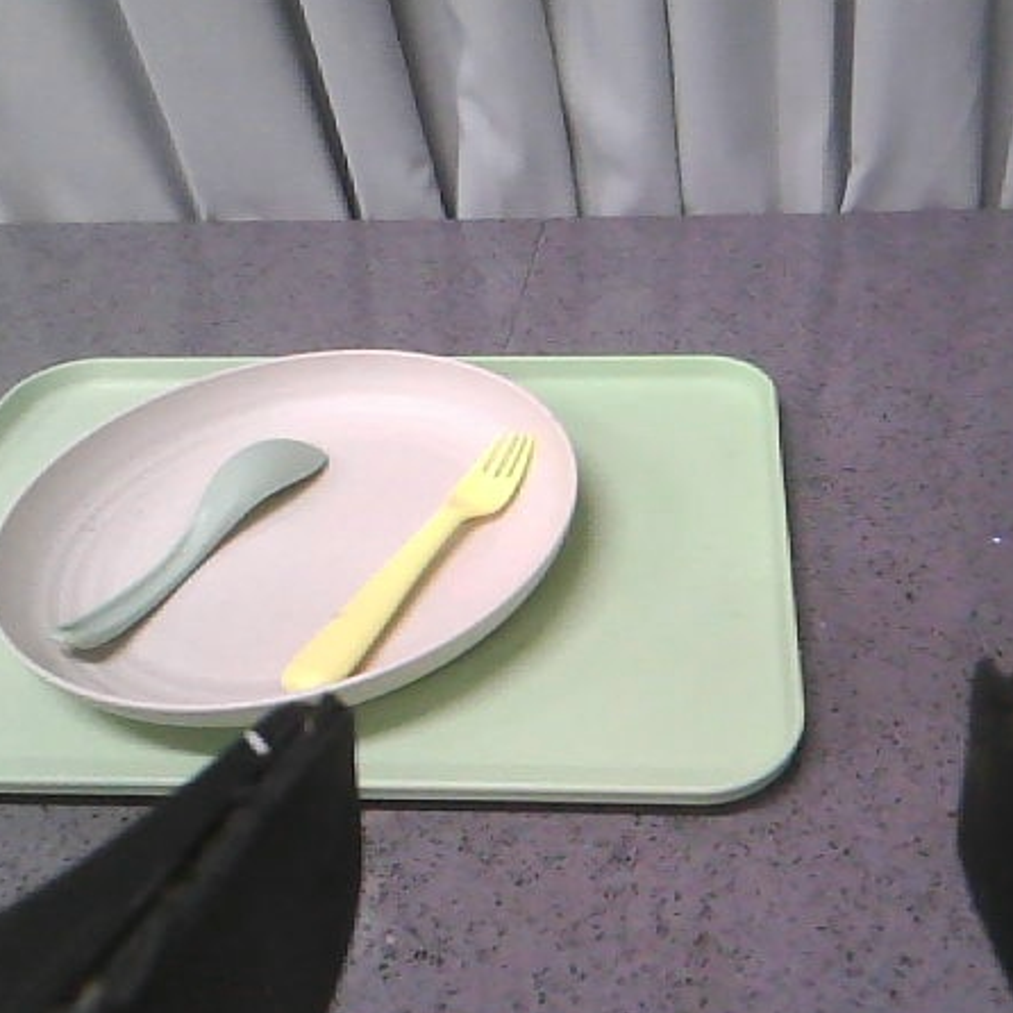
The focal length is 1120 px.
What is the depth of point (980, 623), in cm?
41.2
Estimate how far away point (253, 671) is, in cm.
40.3
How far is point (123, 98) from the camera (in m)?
0.72
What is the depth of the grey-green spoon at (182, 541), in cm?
45.8
